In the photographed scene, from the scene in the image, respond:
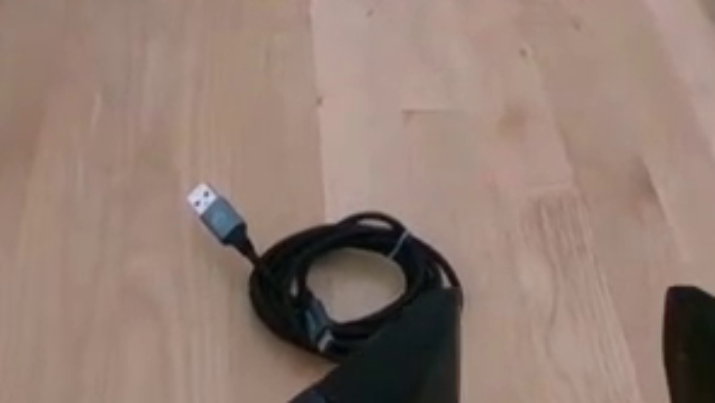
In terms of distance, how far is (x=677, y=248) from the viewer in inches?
15.87

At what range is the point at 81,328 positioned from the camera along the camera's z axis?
35.8 cm

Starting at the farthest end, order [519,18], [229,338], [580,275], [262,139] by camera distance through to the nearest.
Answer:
[519,18] > [262,139] > [580,275] > [229,338]

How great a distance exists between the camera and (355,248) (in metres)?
0.38

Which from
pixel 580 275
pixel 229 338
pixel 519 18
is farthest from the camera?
pixel 519 18

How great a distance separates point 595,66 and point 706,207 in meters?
0.12

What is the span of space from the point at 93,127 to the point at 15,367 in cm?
13.1

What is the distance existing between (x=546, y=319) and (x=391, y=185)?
107 millimetres

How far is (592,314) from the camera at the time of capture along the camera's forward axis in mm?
376

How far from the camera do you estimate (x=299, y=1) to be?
49.4 cm

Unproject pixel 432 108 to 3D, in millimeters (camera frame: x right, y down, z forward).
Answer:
(44, -54, 450)

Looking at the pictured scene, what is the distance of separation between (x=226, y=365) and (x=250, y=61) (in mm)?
185

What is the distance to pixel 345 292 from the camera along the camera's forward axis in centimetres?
37.4

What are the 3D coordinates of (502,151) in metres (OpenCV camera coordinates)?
(0.082, -0.028, 0.434)

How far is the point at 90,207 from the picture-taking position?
39.4 cm

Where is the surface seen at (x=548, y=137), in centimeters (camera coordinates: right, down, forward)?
(11.1, -3.7, 44.3)

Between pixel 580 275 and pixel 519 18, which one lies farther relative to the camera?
pixel 519 18

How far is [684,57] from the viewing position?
495 mm

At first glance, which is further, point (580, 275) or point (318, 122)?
point (318, 122)

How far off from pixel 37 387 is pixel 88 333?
2.8cm

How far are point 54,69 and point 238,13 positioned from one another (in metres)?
0.11

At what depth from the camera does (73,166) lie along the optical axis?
1.338 ft

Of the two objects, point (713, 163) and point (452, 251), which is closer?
point (452, 251)
